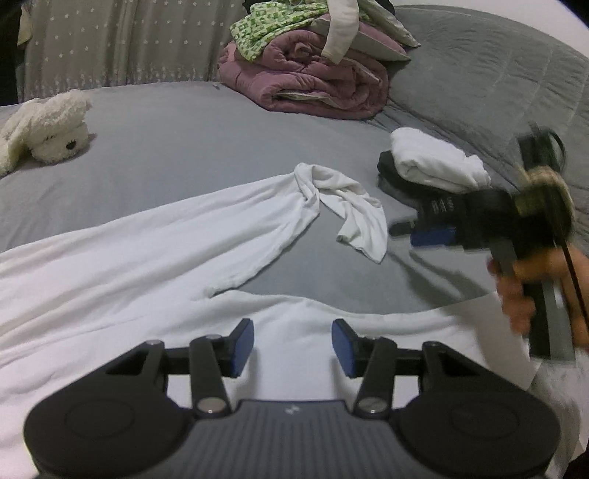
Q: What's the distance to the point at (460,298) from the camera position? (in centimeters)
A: 26.4
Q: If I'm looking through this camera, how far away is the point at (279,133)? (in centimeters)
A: 56.1
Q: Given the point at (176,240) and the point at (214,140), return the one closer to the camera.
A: point at (176,240)
